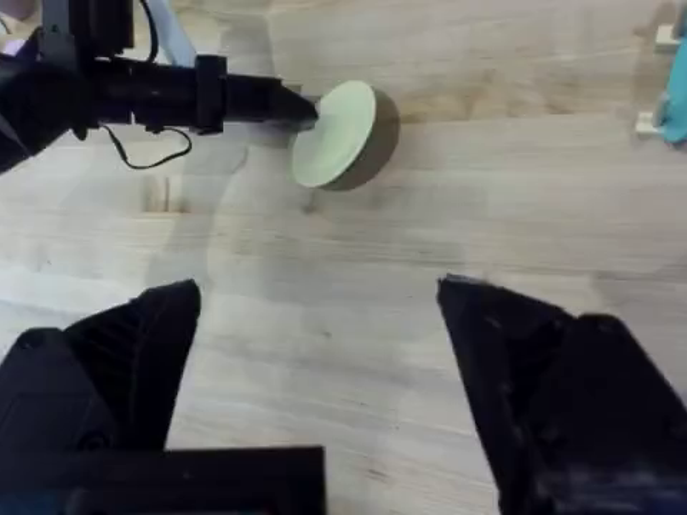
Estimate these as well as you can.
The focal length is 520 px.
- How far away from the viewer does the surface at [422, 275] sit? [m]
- 0.494 m or so.
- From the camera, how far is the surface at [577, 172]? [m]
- Depth: 0.443 m.
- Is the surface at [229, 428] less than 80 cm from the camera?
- yes
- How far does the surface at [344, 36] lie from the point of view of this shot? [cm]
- Roughly 54.2 cm.
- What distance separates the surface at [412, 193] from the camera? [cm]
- Depth: 50.2 cm.
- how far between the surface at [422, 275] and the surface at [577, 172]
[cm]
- About 15.6 cm.
